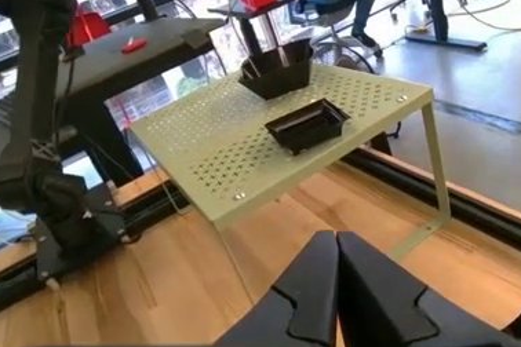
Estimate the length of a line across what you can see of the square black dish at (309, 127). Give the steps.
True size ≈ 6.2 cm
Edges: (277, 140), (342, 112)
Size in pixels = √((342 - 277)² + (140 - 112)²) = 71 px
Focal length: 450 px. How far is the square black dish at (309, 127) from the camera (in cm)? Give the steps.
Distance from the camera = focal length × true size / size in pixels = 450 × 6.2 / 71 = 39.3 cm
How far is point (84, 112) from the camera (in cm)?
99.0
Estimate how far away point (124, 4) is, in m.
3.239
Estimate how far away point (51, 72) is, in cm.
58.6
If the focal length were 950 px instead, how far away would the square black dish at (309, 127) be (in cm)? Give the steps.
Distance from the camera = focal length × true size / size in pixels = 950 × 6.2 / 71 = 83.0 cm
